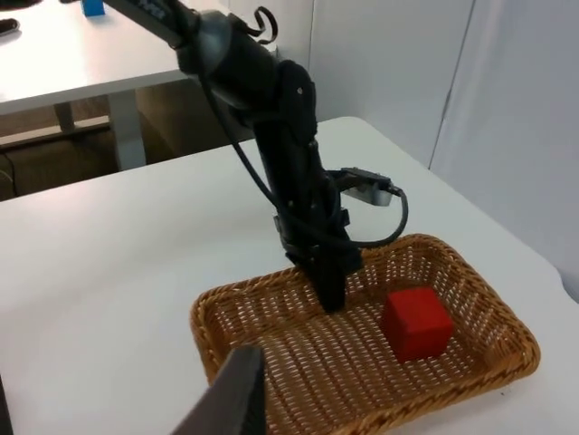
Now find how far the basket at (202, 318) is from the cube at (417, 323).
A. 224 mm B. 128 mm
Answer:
A.
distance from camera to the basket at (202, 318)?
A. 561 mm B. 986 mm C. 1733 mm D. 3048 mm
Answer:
A.
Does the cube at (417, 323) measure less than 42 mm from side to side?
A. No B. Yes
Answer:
A.
